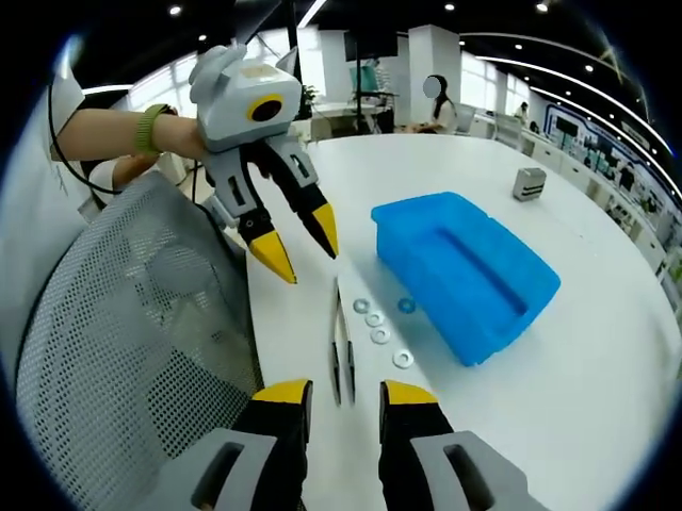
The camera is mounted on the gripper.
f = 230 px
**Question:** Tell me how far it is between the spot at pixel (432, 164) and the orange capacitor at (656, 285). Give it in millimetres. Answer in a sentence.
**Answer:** I can't tell, because I don't see any orange capacitor.

**Question:** The tweezers at (348, 349) is how far from the spot at pixel (273, 365)? Give it in millimetres. Tell me briefly.
**Answer:** Around 61 mm.

**Question:** Camera-to-spot at pixel (423, 310) range? Give it in millimetres. Answer in a sentence.
**Answer:** The camera is 186 mm from the spot at pixel (423, 310).

